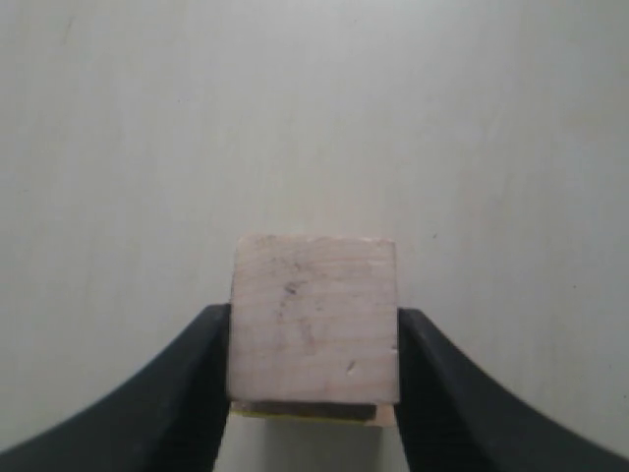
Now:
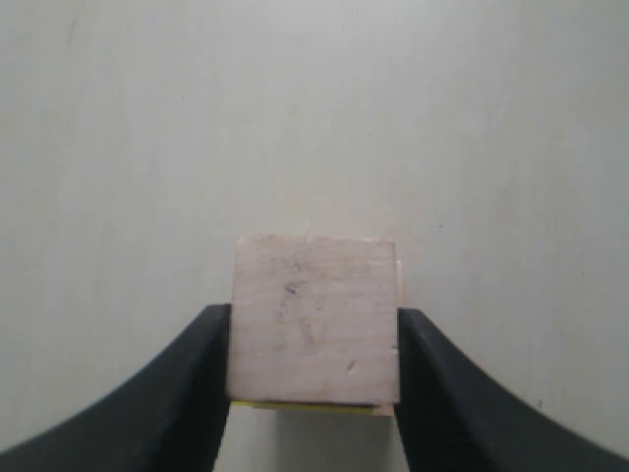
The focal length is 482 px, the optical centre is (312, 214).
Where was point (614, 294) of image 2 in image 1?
[609, 302]
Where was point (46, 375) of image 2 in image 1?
[32, 378]
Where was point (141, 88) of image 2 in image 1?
[135, 87]
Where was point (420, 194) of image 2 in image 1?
[416, 199]
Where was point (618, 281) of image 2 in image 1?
[613, 289]
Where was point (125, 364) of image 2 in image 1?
[114, 368]
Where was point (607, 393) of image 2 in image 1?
[602, 402]
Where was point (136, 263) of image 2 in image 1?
[127, 265]
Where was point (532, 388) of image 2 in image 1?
[526, 396]
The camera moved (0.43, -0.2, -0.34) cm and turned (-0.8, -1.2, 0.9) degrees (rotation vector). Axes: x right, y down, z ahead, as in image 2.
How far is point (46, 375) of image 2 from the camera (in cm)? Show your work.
Match in image 1: (32, 378)
Lens distortion: small
Without the rotation = (32, 378) rotated by (0.8, 1.2, -0.9) degrees = (49, 373)
Shift in x = 49 - 46 = 3 px, too small to triangulate
Depth by eye ≈ 35.2 cm
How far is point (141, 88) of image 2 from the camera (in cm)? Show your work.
Match in image 1: (135, 87)
Lens distortion: small
Without the rotation = (135, 87) rotated by (0.8, 1.2, -0.9) degrees = (144, 83)
Shift in y = 83 - 88 = -5 px, too small to triangulate
Depth by eye ≈ 41.6 cm
